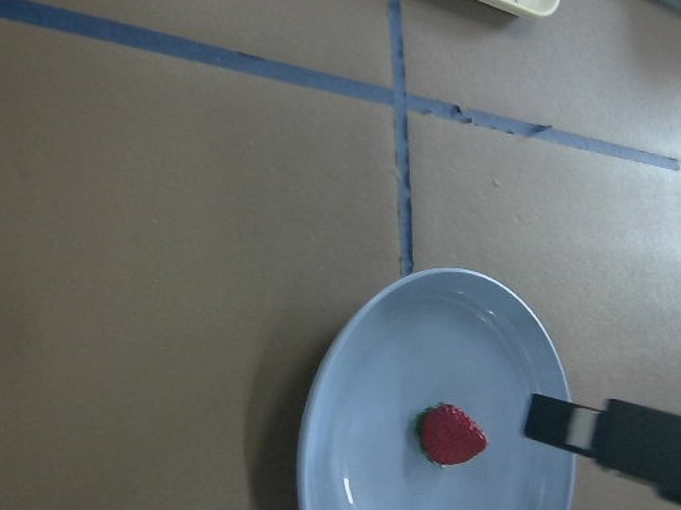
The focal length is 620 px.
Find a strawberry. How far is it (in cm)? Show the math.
Location: (450, 434)
Edge pixels: (436, 407), (463, 461)
Apparent span = sqrt((463 - 436)**2 + (461 - 407)**2) = 60 px
Real span ~ 3.3 cm
Distance from the camera = focal length * real span / apparent span = 620 * 3.3 / 60 = 34.1 cm
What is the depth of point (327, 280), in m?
0.324
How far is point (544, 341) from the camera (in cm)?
38.3
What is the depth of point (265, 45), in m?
0.314
